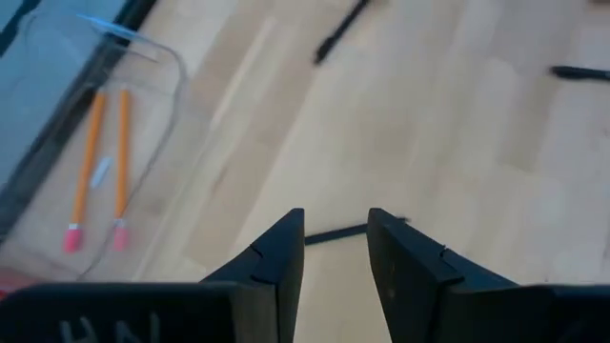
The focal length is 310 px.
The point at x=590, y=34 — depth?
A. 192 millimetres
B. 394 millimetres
B. 394 millimetres
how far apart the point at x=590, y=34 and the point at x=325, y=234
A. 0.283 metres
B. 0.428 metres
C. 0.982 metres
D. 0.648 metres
B. 0.428 metres
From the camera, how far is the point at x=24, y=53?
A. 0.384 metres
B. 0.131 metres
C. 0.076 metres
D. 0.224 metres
A. 0.384 metres
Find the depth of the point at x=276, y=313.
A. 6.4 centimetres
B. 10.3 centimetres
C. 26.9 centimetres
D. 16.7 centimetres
A. 6.4 centimetres
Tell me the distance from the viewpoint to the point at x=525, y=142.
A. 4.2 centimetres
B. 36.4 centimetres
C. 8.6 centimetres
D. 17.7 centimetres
B. 36.4 centimetres
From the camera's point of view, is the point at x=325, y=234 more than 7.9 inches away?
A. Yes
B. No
A. Yes
